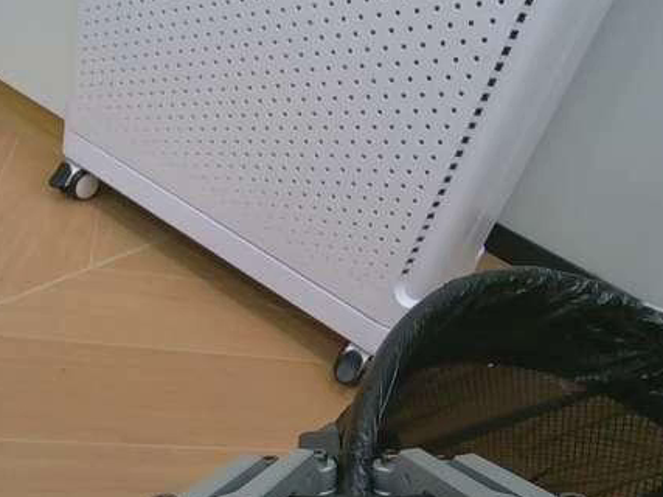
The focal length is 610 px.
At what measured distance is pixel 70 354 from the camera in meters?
0.65

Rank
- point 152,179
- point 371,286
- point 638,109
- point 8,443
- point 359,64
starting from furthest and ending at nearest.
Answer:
point 638,109
point 152,179
point 371,286
point 359,64
point 8,443

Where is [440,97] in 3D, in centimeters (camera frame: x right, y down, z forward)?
(10.0, -13.9, 58.2)

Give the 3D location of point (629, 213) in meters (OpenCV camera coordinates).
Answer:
(0.494, -0.057, 1.034)

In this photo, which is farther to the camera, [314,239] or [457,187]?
[314,239]

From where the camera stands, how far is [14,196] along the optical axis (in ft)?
2.83

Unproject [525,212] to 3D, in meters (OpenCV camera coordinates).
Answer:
(0.349, -0.064, 1.123)

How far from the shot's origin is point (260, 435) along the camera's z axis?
633 millimetres

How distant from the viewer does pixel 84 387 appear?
61.4 centimetres

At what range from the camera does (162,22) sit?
0.72 m

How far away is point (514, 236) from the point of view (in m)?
1.14

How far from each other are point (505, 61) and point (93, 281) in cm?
53.4

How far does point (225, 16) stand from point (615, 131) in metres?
0.67

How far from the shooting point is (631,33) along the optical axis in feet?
3.16

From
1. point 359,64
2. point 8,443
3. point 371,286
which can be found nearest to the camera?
point 8,443

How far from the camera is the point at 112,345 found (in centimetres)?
67.8

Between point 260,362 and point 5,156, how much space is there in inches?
21.36

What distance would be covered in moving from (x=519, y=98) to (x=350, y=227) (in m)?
0.21

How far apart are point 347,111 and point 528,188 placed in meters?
0.58

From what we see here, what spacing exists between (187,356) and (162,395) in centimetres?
7.0

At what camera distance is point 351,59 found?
0.61m

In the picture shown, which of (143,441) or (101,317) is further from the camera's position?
(101,317)

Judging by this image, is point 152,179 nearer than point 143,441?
No
